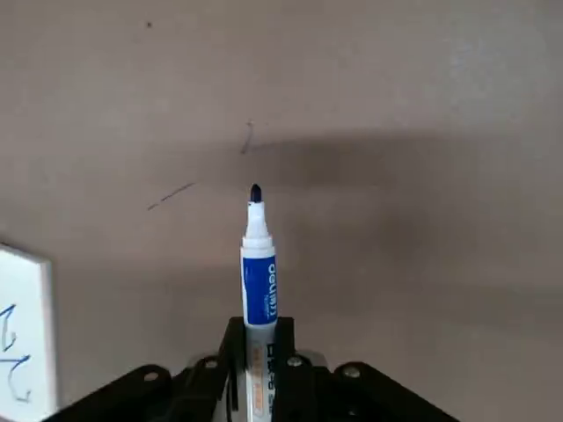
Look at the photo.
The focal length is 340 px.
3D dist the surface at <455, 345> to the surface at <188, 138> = 0.209m
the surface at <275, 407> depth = 0.079m
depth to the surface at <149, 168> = 0.243m
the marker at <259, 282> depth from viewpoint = 0.134m
